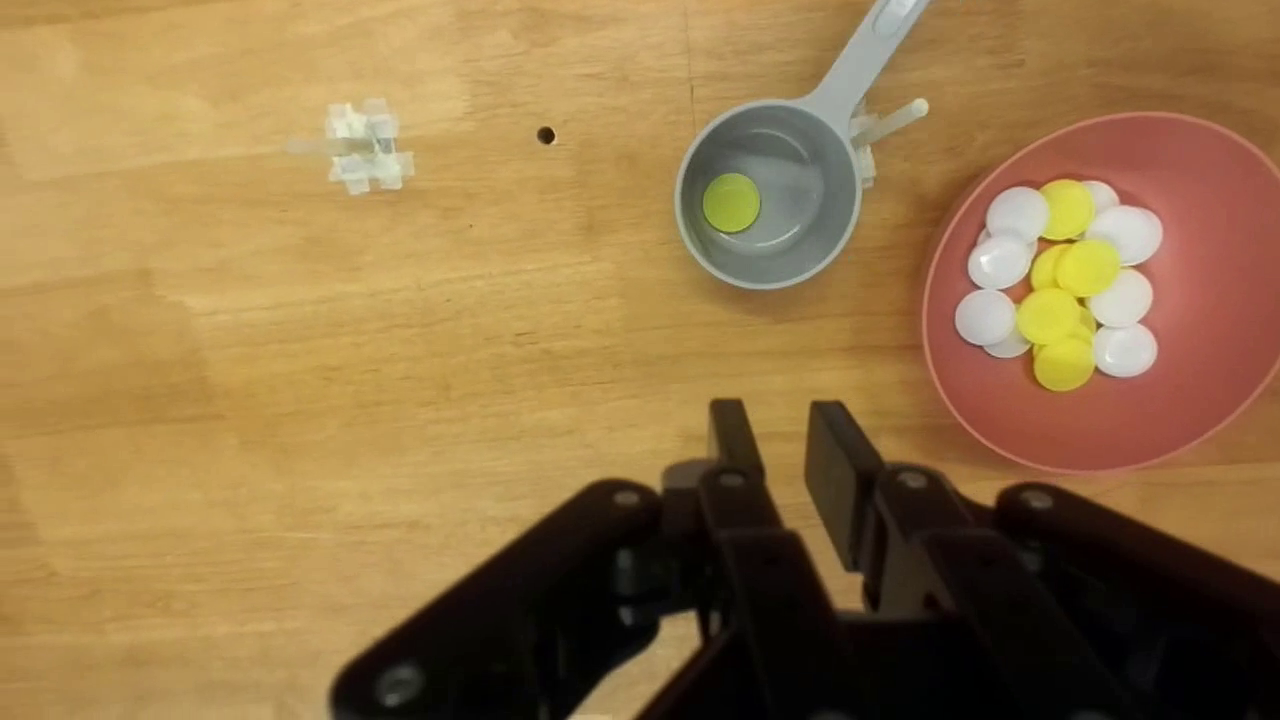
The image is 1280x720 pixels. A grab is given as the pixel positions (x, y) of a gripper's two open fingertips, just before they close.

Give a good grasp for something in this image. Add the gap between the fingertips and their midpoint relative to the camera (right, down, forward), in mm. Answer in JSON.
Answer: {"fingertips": [[787, 148], [818, 91]], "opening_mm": 29, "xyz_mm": [77, -118, 355]}

